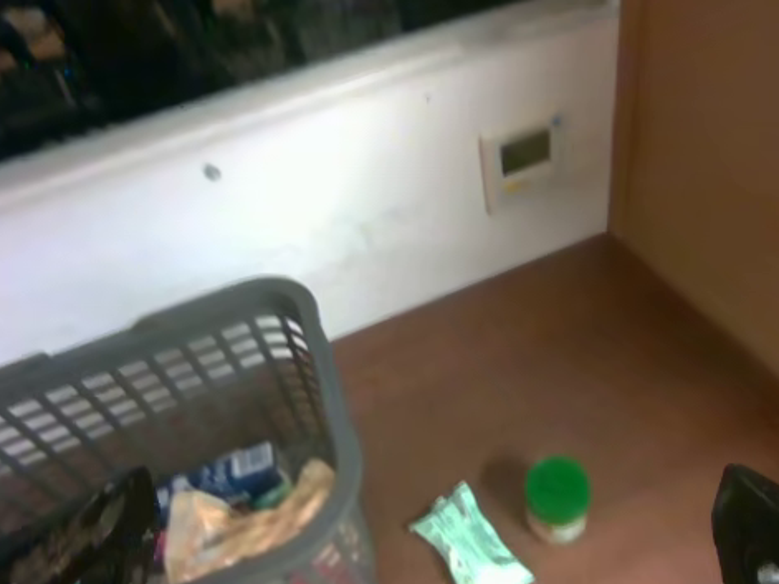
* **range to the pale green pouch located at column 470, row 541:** 58 cm.
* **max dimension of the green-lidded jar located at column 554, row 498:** 9 cm.
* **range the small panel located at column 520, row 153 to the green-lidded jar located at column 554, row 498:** 47 cm.
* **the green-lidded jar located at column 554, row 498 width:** 6 cm.
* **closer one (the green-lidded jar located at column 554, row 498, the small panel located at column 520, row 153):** The green-lidded jar.
